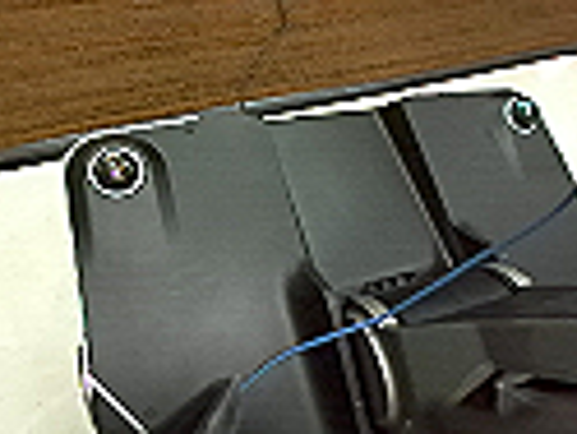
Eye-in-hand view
Prompt: Is the surface at <76, 108> nearer to the camera than the surface at <348, 177>, or the other way round? Answer in a sentence.
Response: Looking at the surface at <348, 177> and the surface at <76, 108>, the camera sits closer to the surface at <348, 177>.

Prompt: I'm wondering how far the surface at <237, 219> is from the surface at <348, 177>. (Unit: mm) A rough figure will do. Answer in a sentence.
Response: The distance of the surface at <348, 177> from the surface at <237, 219> is about 165 millimetres.

Prompt: Estimate depth: the surface at <210, 186>. (Unit: mm) A rough figure will do. Answer in a sentence.
Response: From where the picture was taken, the surface at <210, 186> is about 455 millimetres away.

